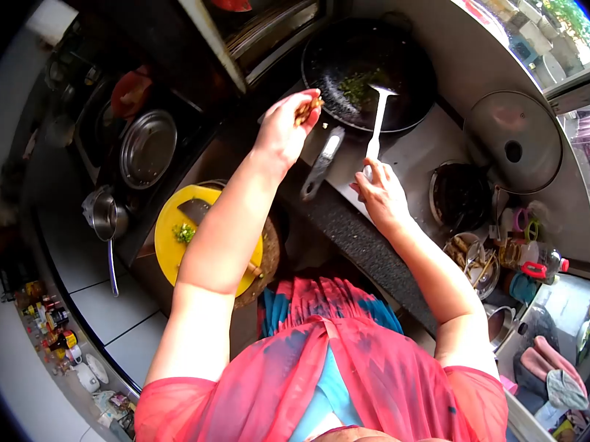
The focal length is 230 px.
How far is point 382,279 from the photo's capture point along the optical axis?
581 millimetres

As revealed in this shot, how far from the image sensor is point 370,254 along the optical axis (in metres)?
0.580

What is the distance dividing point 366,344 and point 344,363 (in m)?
0.039

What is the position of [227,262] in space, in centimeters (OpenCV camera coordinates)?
(-8.9, 5.3, 28.5)

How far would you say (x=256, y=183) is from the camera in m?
0.277

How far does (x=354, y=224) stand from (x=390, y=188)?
232 mm

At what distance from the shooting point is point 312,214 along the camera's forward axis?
0.597 meters

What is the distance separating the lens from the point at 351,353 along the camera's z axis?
0.234 metres

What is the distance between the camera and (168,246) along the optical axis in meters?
0.633

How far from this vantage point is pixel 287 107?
26.7 cm

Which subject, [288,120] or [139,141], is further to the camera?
[139,141]

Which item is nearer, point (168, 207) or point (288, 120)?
point (288, 120)

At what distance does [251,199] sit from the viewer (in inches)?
11.06

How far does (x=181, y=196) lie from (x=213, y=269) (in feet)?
1.425

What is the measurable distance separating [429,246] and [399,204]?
0.089 meters

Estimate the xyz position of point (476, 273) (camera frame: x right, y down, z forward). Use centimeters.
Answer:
(53.3, 15.2, 50.0)

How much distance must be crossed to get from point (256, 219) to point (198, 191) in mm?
404

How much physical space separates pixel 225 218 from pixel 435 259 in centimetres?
31.7

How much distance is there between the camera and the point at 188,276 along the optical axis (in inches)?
10.81

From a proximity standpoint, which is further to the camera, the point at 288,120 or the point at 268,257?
the point at 268,257

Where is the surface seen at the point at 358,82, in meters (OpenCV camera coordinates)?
(0.159, -0.362, 0.496)
